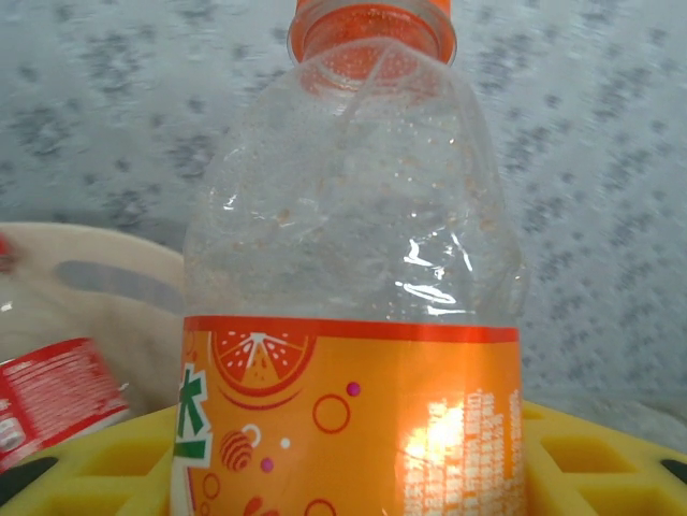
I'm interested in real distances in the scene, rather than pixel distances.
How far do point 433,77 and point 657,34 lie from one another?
37.3 centimetres

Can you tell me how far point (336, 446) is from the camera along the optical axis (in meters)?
0.048

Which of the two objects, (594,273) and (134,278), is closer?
(134,278)

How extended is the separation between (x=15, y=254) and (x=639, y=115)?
1.633 ft

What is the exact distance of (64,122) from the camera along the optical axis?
1.076 feet

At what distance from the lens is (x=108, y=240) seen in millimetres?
260

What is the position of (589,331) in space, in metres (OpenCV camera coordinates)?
(0.340, 0.103, 0.589)

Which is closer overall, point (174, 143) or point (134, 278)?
point (134, 278)

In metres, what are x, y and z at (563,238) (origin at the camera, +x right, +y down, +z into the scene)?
(0.238, -0.023, 0.465)

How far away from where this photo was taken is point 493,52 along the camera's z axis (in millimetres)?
327

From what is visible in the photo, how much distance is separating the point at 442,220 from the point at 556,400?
0.690 m

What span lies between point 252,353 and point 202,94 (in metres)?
0.324

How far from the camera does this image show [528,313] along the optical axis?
0.547m

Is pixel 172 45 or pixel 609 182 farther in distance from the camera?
pixel 609 182

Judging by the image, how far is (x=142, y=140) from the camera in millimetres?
344

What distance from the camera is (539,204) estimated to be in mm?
432

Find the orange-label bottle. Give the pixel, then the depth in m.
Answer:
[355,419], 0.048 m

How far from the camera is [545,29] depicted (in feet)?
1.050
